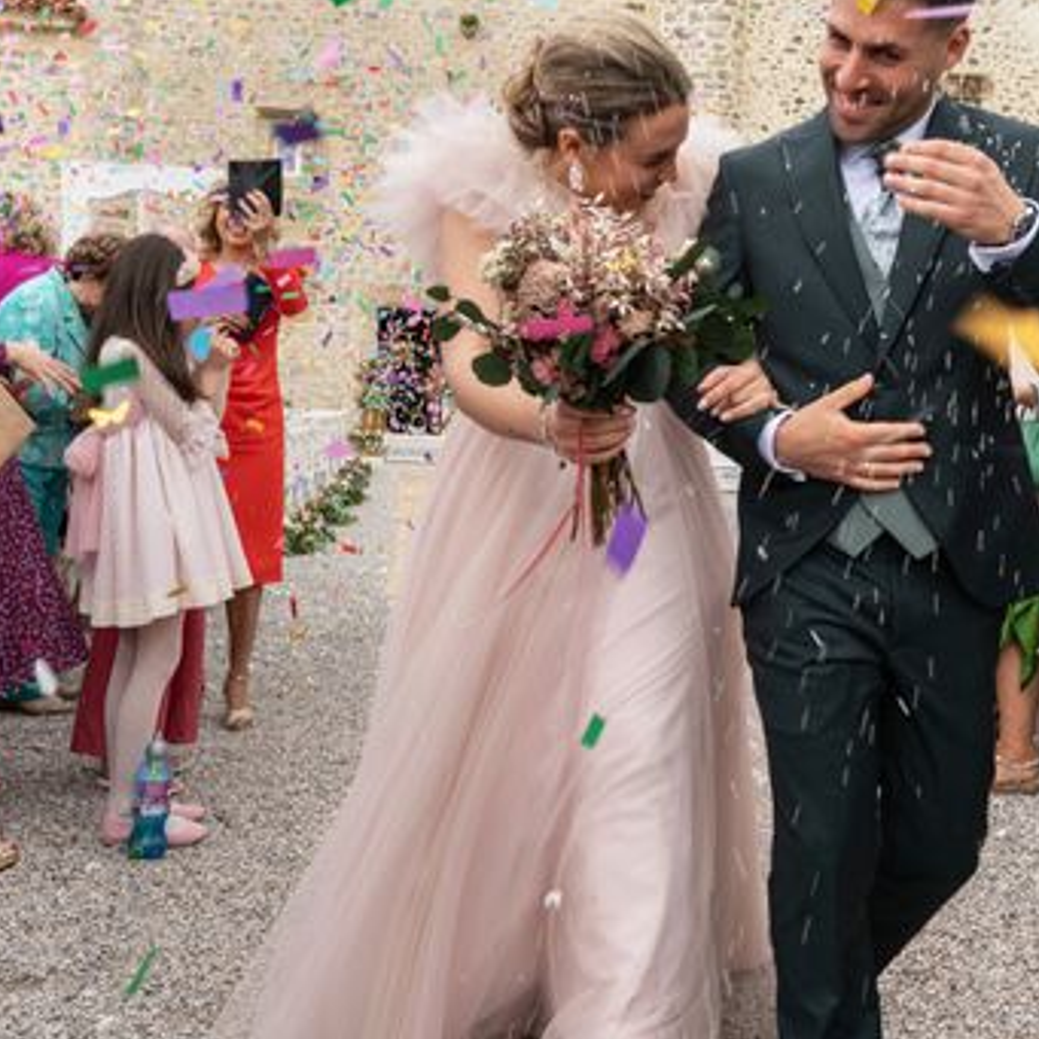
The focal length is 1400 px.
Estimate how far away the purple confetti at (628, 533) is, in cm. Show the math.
Endpoints: (637, 503), (613, 569)
Physical size ≈ 14.8 cm
Size in pixels = √((637 - 613)² + (569 - 503)²) = 70 px
Depth = focal length · physical size / size in pixels = 1400 · 14.8 / 70 = 296.0 cm
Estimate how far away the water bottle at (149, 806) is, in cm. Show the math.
Endpoints: (154, 740), (147, 860)
Physical size ≈ 39.2 cm
Size in pixels = √((154 - 147)² + (860 - 740)²) = 120 px
Depth = focal length · physical size / size in pixels = 1400 · 39.2 / 120 = 457.3 cm
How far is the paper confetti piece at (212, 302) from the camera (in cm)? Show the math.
Endpoints: (168, 307), (247, 295)
Physical size ≈ 29.2 cm
Size in pixels = √((247 - 168)² + (307 - 295)²) = 80 px
Depth = focal length · physical size / size in pixels = 1400 · 29.2 / 80 = 511.0 cm
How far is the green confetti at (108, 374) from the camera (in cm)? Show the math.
Endpoints: (83, 382), (139, 368)
Physical size ≈ 19.6 cm
Size in pixels = √((139 - 83)² + (382 - 368)²) = 58 px
Depth = focal length · physical size / size in pixels = 1400 · 19.6 / 58 = 473.1 cm
